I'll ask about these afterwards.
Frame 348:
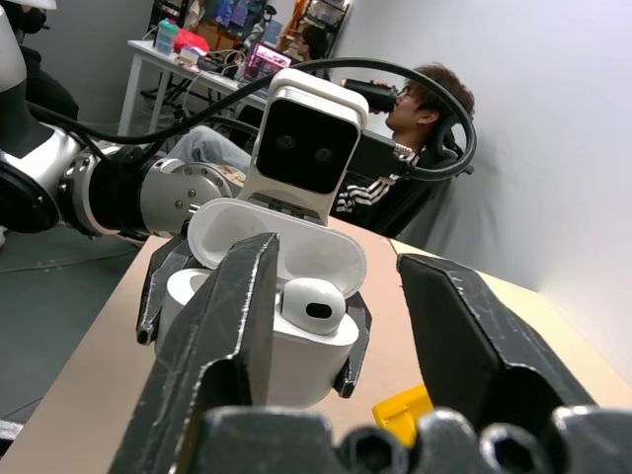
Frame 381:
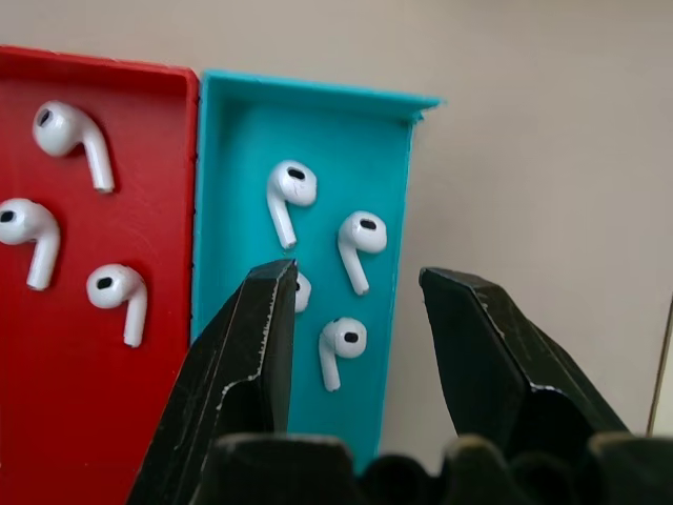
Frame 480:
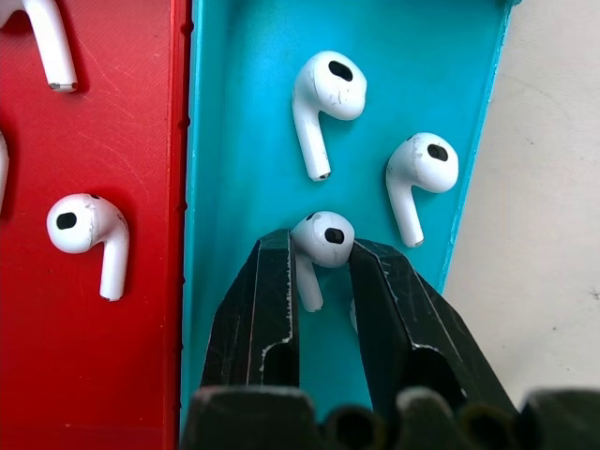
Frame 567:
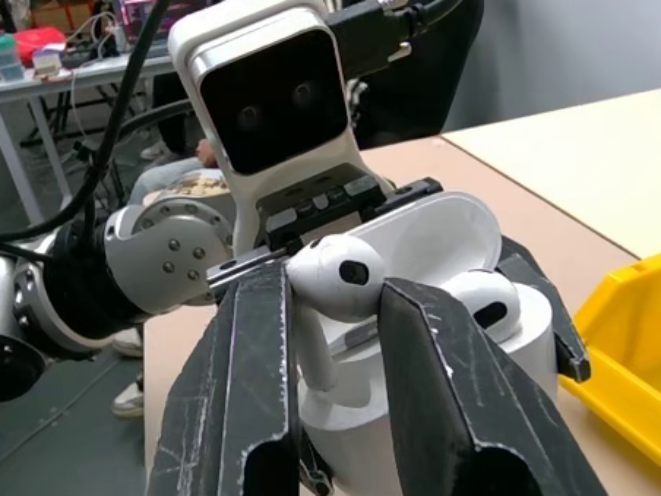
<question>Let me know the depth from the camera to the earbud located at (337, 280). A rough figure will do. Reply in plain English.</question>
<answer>9 centimeters, roughly.</answer>
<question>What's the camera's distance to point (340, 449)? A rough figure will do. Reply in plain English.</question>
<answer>I'd estimate 11 centimeters.</answer>
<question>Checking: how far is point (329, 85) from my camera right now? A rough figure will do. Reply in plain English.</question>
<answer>Approximately 17 centimeters.</answer>
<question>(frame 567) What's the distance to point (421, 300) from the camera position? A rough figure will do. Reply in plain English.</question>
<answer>8 centimeters, roughly.</answer>
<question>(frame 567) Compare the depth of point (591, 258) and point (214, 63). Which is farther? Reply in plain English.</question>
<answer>Point (591, 258), I'd say.</answer>
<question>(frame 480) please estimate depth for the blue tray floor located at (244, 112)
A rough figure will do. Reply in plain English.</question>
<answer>Roughly 9 centimeters.</answer>
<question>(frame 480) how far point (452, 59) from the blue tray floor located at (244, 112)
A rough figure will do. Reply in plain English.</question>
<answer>Around 5 centimeters, point to point.</answer>
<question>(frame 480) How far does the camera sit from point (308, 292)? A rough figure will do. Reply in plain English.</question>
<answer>10 centimeters.</answer>
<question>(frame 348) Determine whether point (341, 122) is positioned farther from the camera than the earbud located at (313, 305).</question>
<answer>yes</answer>
